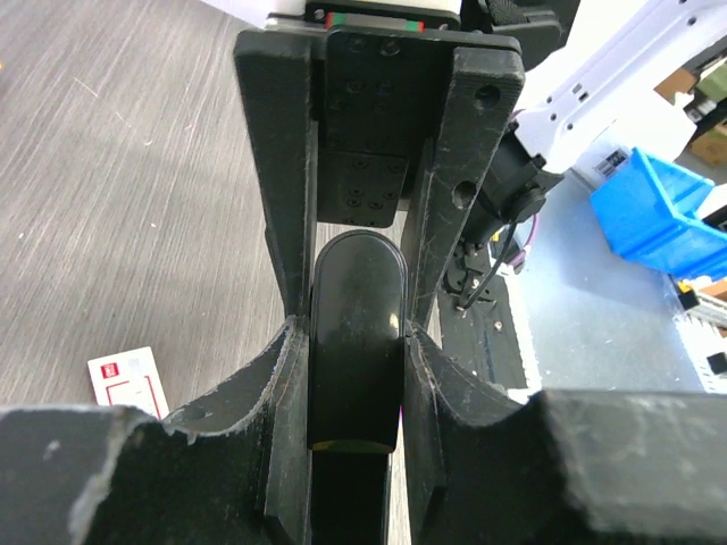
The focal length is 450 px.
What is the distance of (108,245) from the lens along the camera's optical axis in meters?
0.35

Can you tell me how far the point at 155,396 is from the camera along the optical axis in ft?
0.98

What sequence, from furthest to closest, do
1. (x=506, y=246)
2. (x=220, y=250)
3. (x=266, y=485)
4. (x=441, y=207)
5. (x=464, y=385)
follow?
(x=506, y=246), (x=220, y=250), (x=441, y=207), (x=464, y=385), (x=266, y=485)

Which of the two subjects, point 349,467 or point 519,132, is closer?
point 349,467

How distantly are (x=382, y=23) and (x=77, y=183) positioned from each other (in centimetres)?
33.3

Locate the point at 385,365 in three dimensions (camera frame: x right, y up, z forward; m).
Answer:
(0.006, -0.025, 0.124)

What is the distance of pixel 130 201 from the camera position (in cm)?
37.8

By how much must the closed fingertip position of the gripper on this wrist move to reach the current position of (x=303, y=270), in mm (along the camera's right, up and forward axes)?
(-18, 20, 9)

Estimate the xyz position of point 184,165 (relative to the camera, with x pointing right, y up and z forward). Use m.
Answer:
(-0.172, 0.105, 0.425)

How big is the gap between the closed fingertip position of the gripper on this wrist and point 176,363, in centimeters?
22.7

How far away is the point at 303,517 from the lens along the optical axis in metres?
0.11

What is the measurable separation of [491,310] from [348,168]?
39.6 cm

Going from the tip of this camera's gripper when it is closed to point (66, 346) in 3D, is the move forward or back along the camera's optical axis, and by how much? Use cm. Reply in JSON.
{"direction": "forward", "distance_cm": 14.9}

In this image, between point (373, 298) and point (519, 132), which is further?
point (519, 132)

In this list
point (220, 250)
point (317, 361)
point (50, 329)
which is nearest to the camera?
point (317, 361)

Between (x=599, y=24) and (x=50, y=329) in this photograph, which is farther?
(x=599, y=24)

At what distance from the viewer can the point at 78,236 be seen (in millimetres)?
342

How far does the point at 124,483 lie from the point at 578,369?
1.892 ft

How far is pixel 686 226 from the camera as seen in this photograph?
2.088 feet

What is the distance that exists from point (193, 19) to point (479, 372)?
1.775 feet

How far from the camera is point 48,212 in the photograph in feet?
1.12

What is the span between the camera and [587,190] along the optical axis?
2.656ft

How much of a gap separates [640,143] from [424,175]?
77.8 cm

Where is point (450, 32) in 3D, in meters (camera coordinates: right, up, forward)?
(0.025, 0.071, 0.130)

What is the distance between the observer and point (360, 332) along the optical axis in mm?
124

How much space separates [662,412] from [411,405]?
70 millimetres

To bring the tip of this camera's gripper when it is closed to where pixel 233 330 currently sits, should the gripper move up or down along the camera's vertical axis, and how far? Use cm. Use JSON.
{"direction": "down", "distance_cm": 2.7}
